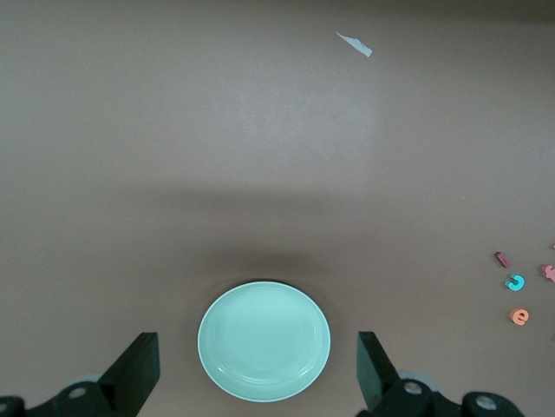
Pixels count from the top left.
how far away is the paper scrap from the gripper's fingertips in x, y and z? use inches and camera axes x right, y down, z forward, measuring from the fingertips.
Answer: (4.2, -11.5, 11.3)
